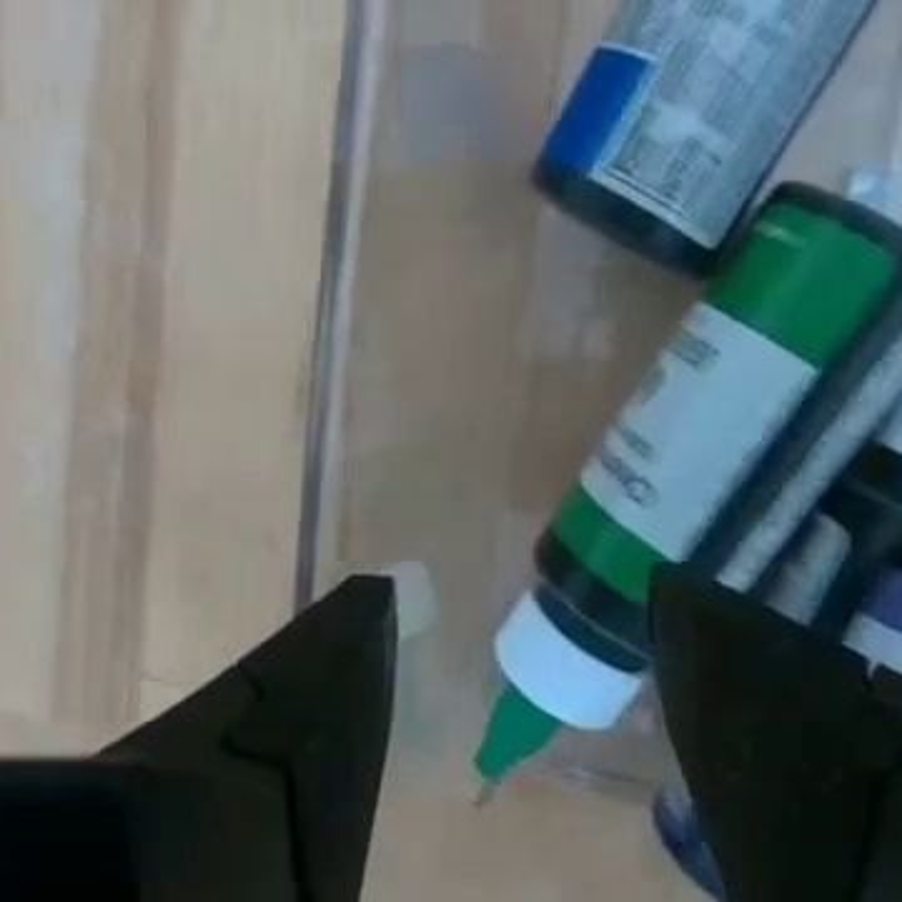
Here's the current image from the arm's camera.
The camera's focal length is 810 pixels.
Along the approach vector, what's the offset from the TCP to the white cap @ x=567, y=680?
about 0.6in
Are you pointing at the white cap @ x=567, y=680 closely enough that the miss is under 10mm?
no
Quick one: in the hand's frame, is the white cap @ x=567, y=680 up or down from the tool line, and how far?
down by 1.0in
